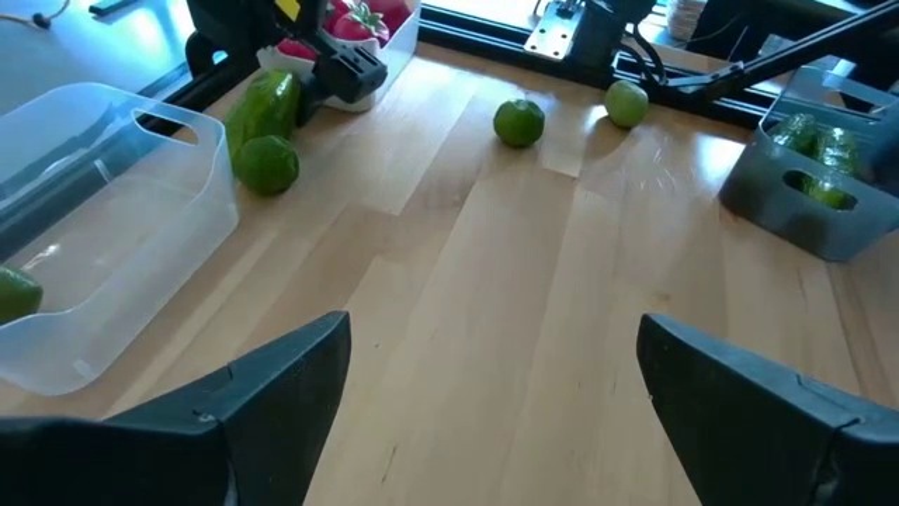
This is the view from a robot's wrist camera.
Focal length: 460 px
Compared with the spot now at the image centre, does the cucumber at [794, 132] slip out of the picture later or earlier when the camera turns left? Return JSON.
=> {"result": "earlier"}
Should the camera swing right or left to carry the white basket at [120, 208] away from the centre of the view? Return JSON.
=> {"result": "right"}
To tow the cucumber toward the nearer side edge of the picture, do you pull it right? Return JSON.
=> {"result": "yes"}
